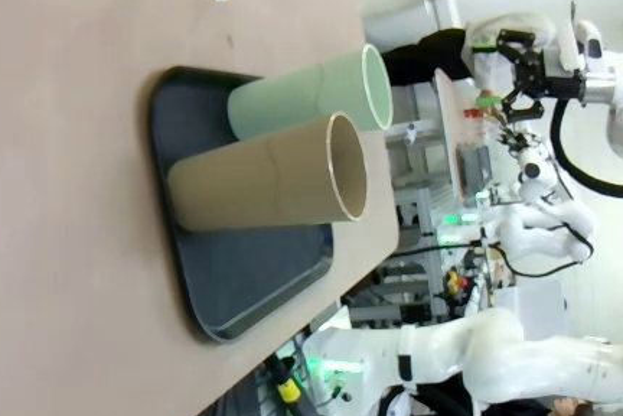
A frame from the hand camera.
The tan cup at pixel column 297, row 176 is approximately 70 mm in width.
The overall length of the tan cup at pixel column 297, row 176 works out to 165 mm.
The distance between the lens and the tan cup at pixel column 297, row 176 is 376 mm.
